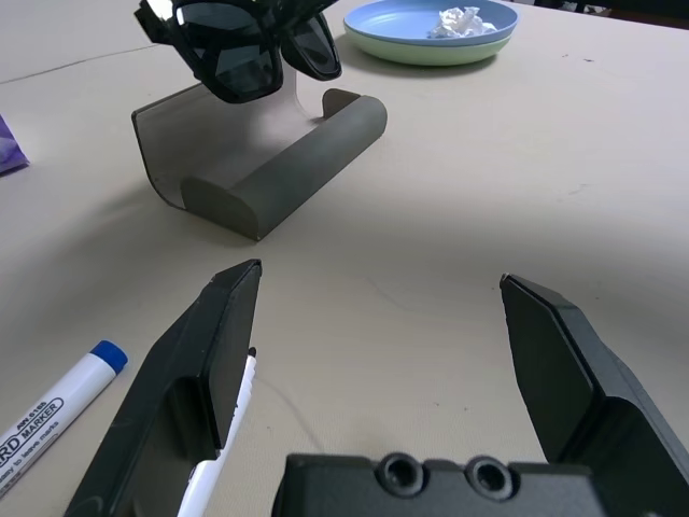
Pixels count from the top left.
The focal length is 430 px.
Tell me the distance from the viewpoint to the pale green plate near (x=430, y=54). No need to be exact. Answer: It's about 0.42 meters away.
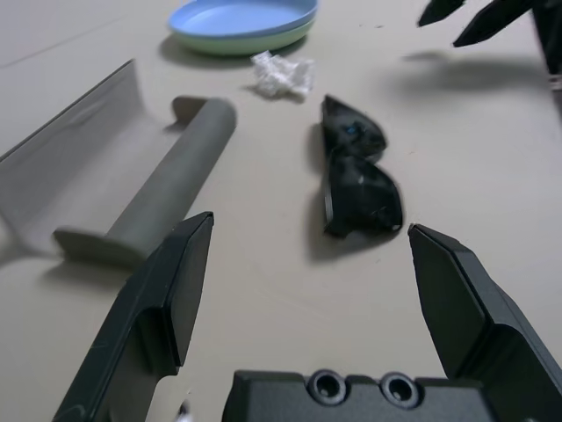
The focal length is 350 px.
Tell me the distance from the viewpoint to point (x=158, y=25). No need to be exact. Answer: It's about 0.49 meters away.
